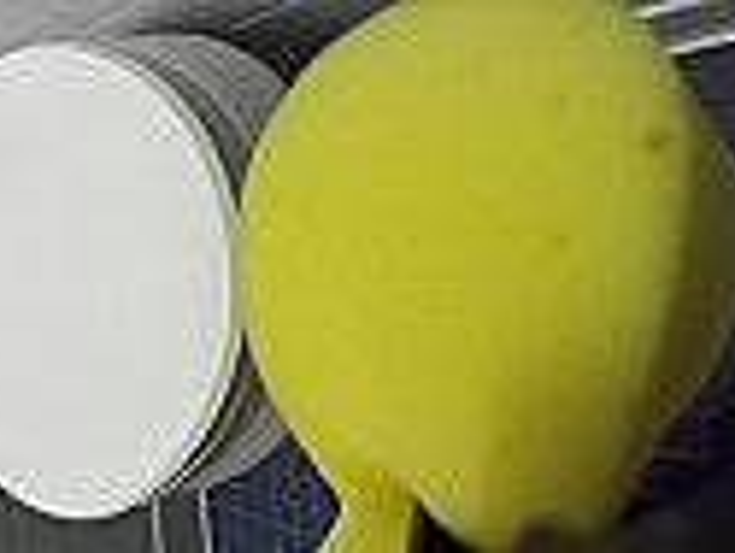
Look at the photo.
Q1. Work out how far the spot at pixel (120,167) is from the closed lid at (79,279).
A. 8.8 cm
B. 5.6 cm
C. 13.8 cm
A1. A

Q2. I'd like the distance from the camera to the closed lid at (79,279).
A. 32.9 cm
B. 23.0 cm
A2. A

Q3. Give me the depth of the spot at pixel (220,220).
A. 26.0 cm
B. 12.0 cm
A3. A

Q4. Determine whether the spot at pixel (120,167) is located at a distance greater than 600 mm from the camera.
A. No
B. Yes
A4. A

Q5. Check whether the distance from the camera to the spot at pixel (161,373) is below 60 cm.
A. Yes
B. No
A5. A

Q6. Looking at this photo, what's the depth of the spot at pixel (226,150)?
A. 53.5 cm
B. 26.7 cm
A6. B

